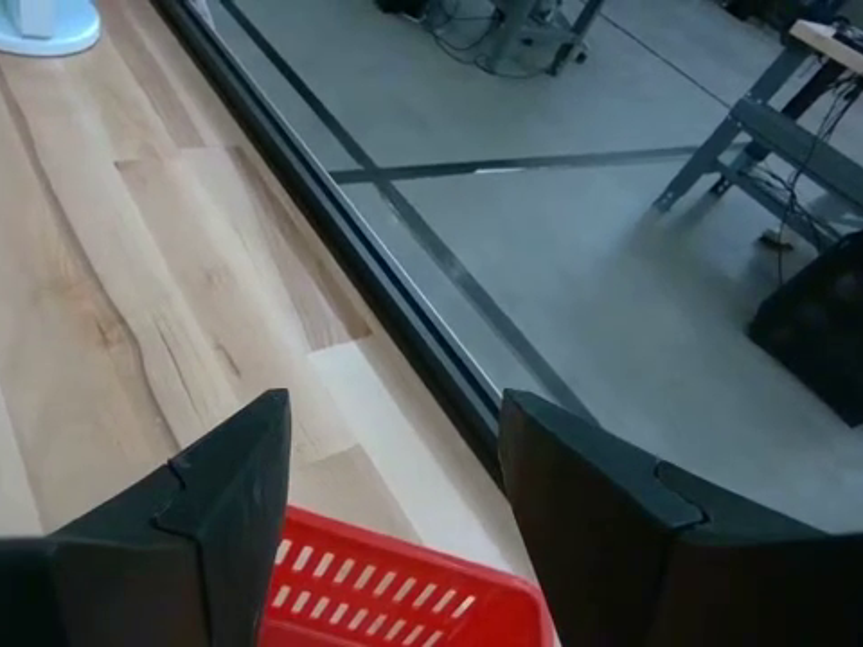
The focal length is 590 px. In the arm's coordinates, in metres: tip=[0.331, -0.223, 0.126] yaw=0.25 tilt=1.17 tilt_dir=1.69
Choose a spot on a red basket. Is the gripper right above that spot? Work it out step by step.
Red basket: pixel (391, 584)
Going straight down, the gripper lands at: (266, 644)
Offset right in the picture ≈ 0.032 m
Offset up in the picture ≈ 0.009 m
Picture right, in the arm's axes = (cos(yaw), sin(yaw)) = (cos(0.25), sin(0.25)) = (0.969, 0.247)
Picture up, in the arm's axes = (-sin(yaw), cos(yaw)) = (-0.247, 0.969)
Move = offset right × picture right + offset up × picture up = 0.032 × (0.969, 0.247) + 0.009 × (-0.247, 0.969) = (0.029, 0.017) m
Target = tip + move = (0.331, -0.223) + (0.029, 0.017) = (0.360, -0.206) m
Length of the move = √(0.029² + 0.017²) = 0.034 m
Lined up (within 0.02 m)? 0.034 ≥ 0.02, so no
